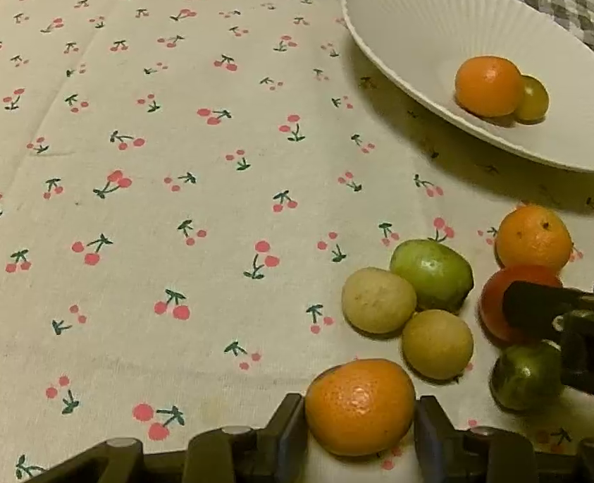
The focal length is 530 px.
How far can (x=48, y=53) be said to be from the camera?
27.3 cm

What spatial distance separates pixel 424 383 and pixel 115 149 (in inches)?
6.79

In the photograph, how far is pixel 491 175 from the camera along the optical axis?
0.907ft

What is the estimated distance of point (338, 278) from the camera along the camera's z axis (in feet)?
0.69

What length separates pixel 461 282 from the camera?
0.20 m

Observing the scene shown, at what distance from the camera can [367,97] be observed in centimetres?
29.2

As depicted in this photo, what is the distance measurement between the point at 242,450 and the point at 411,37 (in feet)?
0.95

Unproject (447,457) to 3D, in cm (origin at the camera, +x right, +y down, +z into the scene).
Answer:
(3.2, 4.6, 10.3)

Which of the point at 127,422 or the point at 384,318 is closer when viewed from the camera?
the point at 127,422

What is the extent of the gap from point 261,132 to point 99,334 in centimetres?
12.8

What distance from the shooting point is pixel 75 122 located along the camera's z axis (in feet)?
0.80

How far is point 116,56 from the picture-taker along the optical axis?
11.06 inches

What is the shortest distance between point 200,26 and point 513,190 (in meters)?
0.21

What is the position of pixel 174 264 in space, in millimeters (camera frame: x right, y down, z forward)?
(-49, 9, 205)

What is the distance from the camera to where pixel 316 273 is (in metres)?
0.21

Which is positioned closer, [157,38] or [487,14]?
[157,38]

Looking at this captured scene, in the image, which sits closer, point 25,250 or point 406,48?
point 25,250

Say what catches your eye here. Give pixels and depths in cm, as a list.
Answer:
- red tomato (492, 303): 20.0 cm
- white ribbed plate (425, 15): 33.8 cm
- small green fruit (532, 99): 29.8 cm
- dark green fruit (524, 385): 17.7 cm
